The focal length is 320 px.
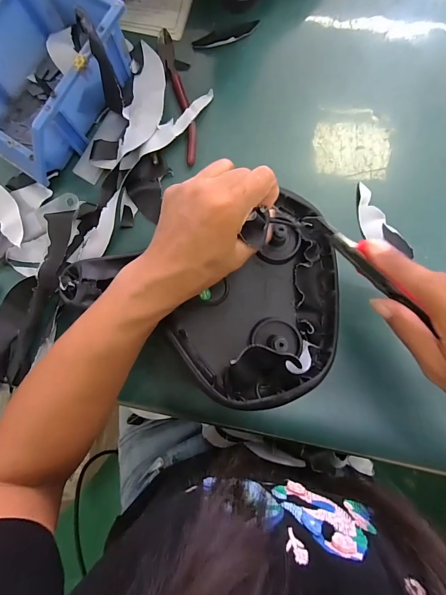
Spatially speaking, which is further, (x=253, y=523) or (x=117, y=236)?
(x=117, y=236)

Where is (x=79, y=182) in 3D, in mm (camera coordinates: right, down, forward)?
(-161, -130, 326)

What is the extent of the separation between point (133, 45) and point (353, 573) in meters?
0.47

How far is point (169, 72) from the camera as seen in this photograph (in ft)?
1.05

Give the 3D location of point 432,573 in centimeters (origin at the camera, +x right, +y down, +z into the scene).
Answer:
(9.9, 13.1, 18.1)

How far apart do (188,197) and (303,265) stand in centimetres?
12.4

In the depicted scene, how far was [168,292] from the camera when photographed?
0.731ft

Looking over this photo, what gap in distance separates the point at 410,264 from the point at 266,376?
130mm

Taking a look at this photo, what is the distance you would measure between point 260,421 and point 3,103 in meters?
0.45

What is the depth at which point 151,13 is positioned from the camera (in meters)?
0.33

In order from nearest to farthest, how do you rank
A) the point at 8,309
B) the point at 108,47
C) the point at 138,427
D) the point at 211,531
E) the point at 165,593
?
the point at 165,593 < the point at 211,531 < the point at 108,47 < the point at 8,309 < the point at 138,427

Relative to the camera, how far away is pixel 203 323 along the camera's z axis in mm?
275

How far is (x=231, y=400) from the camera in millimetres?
249

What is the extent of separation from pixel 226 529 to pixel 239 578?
0.02 metres

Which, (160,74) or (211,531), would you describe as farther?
(160,74)

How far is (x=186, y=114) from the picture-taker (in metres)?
0.32

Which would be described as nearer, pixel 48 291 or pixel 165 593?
pixel 165 593

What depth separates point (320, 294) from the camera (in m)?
0.29

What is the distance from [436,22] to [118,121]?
36.0cm

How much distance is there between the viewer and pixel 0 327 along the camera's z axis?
0.31m

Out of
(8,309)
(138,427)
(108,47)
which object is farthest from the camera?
(138,427)

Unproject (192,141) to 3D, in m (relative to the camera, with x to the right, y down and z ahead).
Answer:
(-0.033, -0.166, 0.317)

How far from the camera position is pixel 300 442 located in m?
0.34
